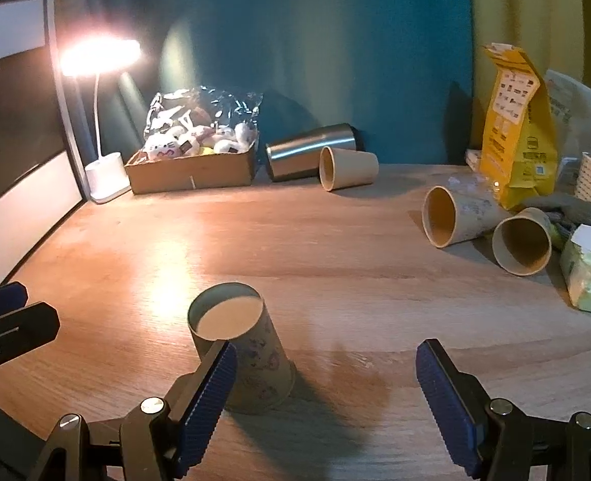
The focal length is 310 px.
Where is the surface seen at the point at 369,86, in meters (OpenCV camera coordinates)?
(0.137, -0.303, 0.545)

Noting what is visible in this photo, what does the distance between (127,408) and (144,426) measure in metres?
0.207

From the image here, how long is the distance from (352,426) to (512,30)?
2.271 feet

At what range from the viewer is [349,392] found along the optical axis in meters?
0.220

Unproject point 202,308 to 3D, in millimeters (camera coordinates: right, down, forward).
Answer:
(-63, 45, 202)

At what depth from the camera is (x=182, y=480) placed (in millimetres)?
165

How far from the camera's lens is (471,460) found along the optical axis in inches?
2.18

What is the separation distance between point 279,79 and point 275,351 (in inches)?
21.33

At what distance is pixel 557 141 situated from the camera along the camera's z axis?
1.221 ft

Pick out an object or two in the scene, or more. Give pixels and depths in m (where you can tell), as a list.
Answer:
- cup [242, 351]
- steel tumbler [310, 150]: 0.526 m

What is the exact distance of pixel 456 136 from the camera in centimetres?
56.9

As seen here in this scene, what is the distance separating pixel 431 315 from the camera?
0.899 feet

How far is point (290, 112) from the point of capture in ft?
2.012

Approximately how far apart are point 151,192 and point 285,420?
52.0 cm

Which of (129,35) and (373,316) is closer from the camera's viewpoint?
(373,316)

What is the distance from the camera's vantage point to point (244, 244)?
404mm

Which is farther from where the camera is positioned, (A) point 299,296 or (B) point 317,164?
(B) point 317,164

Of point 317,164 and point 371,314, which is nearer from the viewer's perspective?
point 371,314
